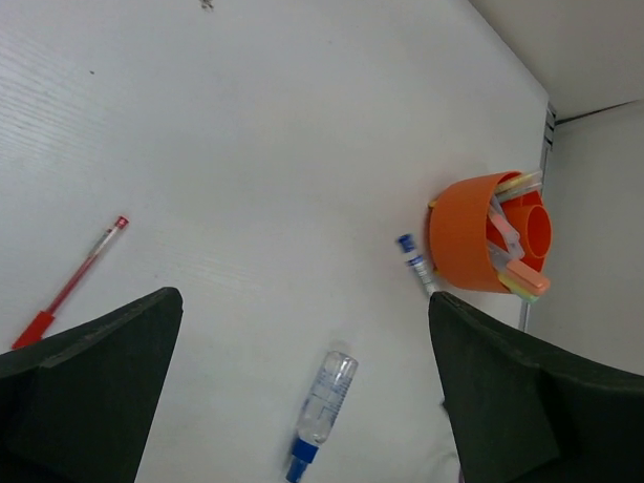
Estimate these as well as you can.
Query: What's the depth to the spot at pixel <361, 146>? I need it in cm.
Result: About 46 centimetres.
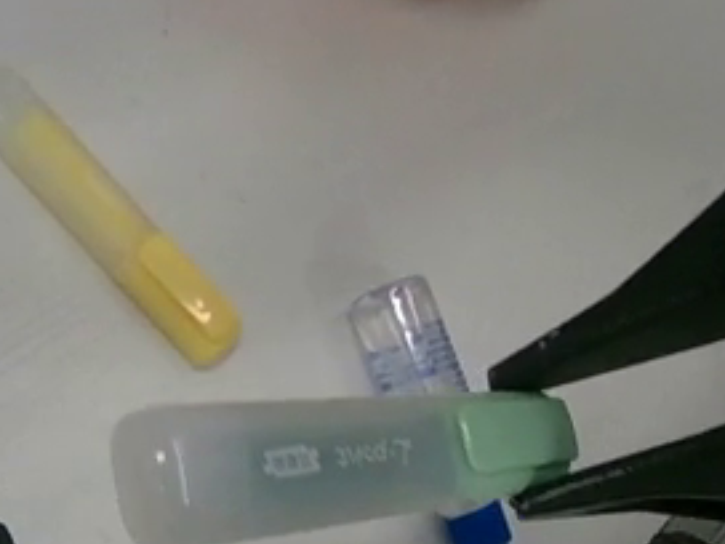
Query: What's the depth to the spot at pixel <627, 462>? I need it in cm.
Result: About 21 centimetres.
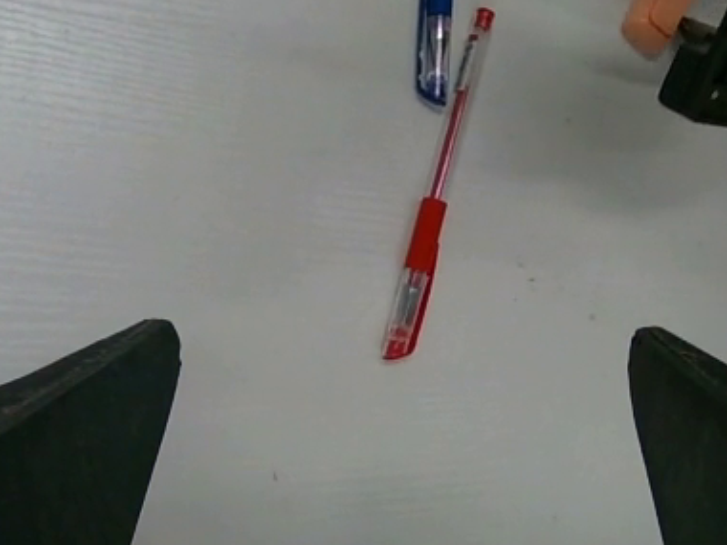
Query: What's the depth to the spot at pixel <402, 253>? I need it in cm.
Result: About 30 centimetres.
